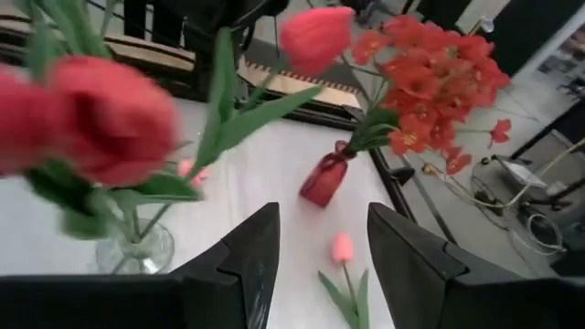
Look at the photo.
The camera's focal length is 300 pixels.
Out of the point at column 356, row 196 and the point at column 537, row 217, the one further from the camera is the point at column 537, row 217.
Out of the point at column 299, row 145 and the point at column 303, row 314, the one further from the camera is the point at column 299, row 145.
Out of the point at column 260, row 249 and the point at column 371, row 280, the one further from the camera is the point at column 371, row 280.
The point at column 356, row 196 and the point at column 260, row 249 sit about 49.0 cm from each other.
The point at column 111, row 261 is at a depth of 32.2 cm.
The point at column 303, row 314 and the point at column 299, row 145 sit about 31.6 cm from each other.
